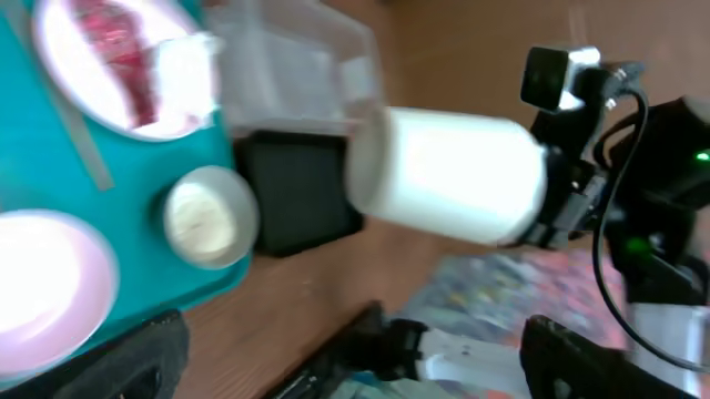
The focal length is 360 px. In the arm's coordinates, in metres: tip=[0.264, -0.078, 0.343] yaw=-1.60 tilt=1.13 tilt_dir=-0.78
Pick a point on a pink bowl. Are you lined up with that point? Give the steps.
Pink bowl: pixel (58, 258)
Spot straight below the gripper: left of the picture
Gap right in the picture ~ 0.028 m
Gap up in the picture ~ 0.037 m
Picture right, in the arm's axes = (cos(yaw), sin(yaw)) = (cos(-1.60), sin(-1.60)) = (-0.029, -1.000)
Picture up, in the arm's axes = (-sin(yaw), cos(yaw)) = (1.000, -0.029)
Move = gap right * picture right + gap up * picture up = 0.028 * (-0.029, -1.000) + 0.037 * (1.000, -0.029) = (0.036, -0.029) m
Target = tip + move = (0.264, -0.078) + (0.036, -0.029) = (0.300, -0.107) m
Length of the move = sqrt(0.036**2 + (-0.029)**2) = 0.046 m
Lined up (within 0.02 m)? 0.046 >= 0.02, so no
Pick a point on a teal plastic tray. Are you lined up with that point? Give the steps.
Teal plastic tray: pixel (46, 178)
Spot straight below the gripper: left of the picture
Gap right in the picture ~ 0.011 m
Gap up in the picture ~ 0.108 m
Picture right, in the arm's axes = (cos(yaw), sin(yaw)) = (cos(-1.60), sin(-1.60)) = (-0.029, -1.000)
Picture up, in the arm's axes = (-sin(yaw), cos(yaw)) = (1.000, -0.029)
Move = gap right * picture right + gap up * picture up = 0.011 * (-0.029, -1.000) + 0.108 * (1.000, -0.029) = (0.108, -0.014) m
Target = tip + move = (0.264, -0.078) + (0.108, -0.014) = (0.372, -0.092) m
Length of the move = sqrt(0.108**2 + (-0.014)**2) = 0.109 m
Lined up (within 0.02 m)? 0.109 >= 0.02, so no
